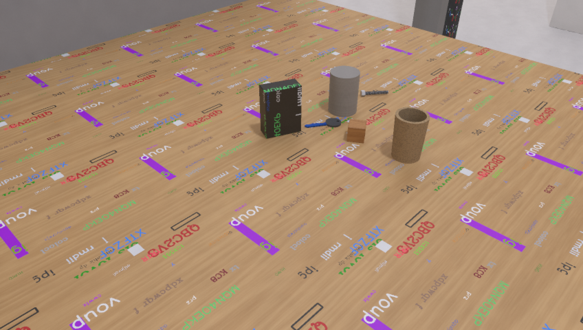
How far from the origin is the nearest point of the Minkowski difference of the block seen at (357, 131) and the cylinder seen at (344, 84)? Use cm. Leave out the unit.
4.4
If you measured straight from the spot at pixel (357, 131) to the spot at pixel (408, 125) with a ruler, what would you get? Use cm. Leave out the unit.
8.2
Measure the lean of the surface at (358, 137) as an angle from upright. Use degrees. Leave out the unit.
0
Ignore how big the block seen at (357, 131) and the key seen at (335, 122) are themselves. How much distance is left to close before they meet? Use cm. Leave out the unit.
2.1
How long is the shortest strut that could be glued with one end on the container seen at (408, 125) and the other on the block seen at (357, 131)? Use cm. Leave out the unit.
3.9
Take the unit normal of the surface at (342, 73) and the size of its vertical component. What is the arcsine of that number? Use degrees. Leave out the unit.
90
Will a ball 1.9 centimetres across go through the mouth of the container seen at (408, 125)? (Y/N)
Y
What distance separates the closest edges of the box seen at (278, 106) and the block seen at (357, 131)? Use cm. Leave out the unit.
6.6
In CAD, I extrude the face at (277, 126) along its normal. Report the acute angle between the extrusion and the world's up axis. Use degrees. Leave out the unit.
90
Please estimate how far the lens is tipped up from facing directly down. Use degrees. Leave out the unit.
54
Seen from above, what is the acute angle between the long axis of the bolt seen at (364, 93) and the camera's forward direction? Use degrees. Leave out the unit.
83
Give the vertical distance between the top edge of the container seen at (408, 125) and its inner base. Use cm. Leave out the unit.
5.7
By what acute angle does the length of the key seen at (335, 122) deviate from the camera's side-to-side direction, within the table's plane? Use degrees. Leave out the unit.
23
